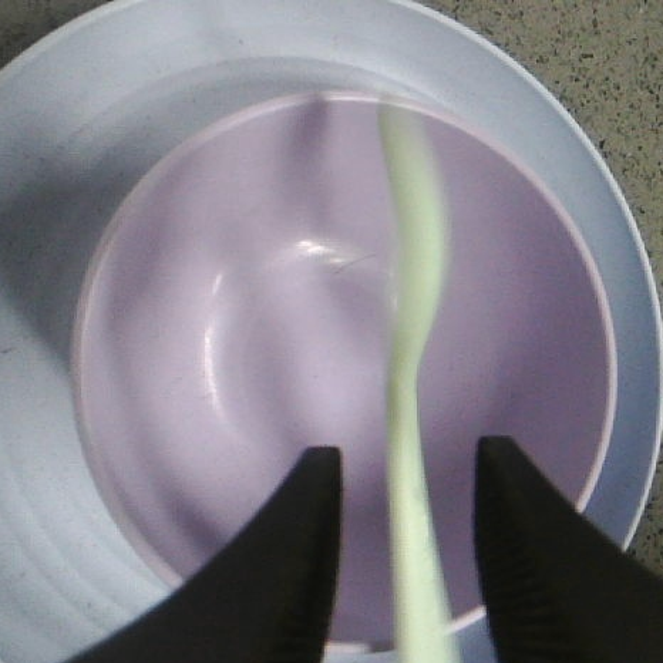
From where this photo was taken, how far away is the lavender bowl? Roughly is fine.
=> Maybe 209 millimetres.
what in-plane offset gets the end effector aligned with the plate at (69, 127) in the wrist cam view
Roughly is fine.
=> Move the gripper 90 millimetres to the left and 47 millimetres up.
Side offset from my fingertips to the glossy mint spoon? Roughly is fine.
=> From here, 5 millimetres to the right.
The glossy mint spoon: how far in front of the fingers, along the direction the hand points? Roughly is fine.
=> 19 millimetres forward.
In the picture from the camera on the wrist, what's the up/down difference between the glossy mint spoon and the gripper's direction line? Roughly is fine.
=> The glossy mint spoon is 54 millimetres down.
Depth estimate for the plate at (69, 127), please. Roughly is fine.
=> Estimated at 194 millimetres.
